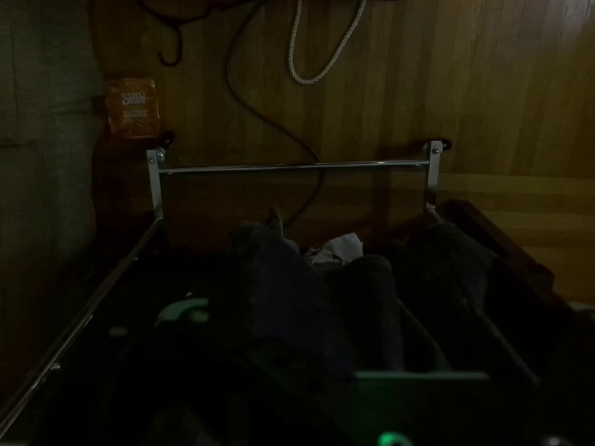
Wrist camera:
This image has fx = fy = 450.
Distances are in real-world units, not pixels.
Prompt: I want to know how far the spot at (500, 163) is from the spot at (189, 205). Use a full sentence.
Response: The estimated distance from the spot at (189, 205) to the spot at (500, 163) is 91 cm.

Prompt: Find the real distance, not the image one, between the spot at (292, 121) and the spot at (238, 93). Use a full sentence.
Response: The spot at (238, 93) lies at a distance from the spot at (292, 121) of about 17 cm.

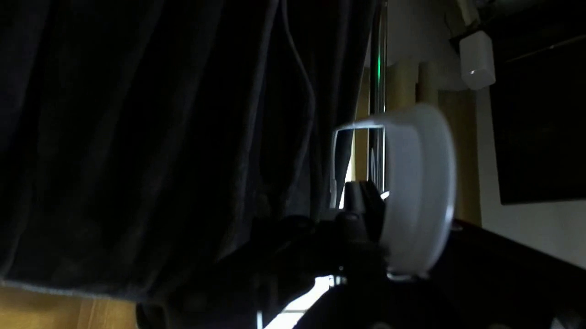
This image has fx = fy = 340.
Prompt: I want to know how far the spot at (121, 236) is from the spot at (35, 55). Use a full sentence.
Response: The estimated distance from the spot at (35, 55) to the spot at (121, 236) is 15 cm.

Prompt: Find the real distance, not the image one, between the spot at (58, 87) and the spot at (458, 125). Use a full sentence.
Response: The spot at (458, 125) lies at a distance from the spot at (58, 87) of about 148 cm.

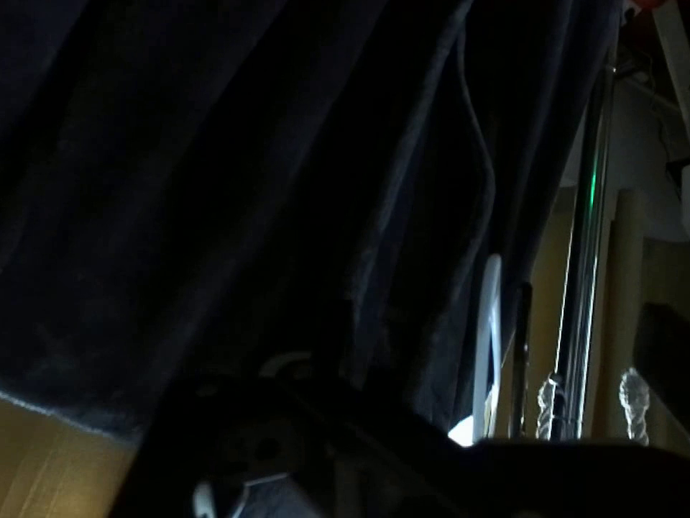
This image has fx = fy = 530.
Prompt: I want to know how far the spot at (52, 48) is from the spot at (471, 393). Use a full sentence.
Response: The estimated distance from the spot at (471, 393) to the spot at (52, 48) is 36 cm.

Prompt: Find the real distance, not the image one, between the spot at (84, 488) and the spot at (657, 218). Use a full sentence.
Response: The spot at (657, 218) lies at a distance from the spot at (84, 488) of about 149 cm.

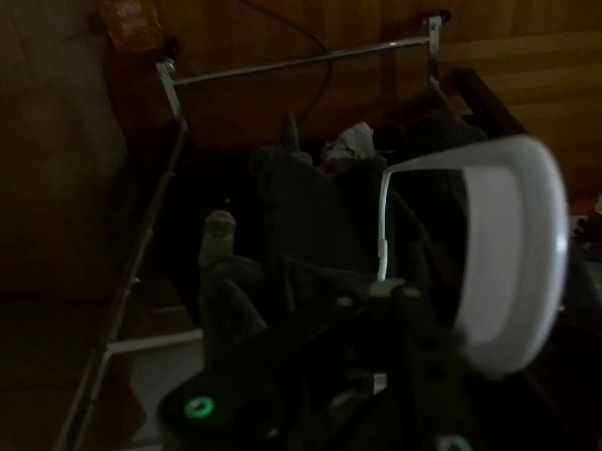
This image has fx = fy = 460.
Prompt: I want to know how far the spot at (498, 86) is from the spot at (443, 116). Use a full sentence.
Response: The estimated distance from the spot at (443, 116) to the spot at (498, 86) is 67 cm.

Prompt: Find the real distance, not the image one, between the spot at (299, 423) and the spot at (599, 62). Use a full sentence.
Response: The spot at (599, 62) lies at a distance from the spot at (299, 423) of about 167 cm.

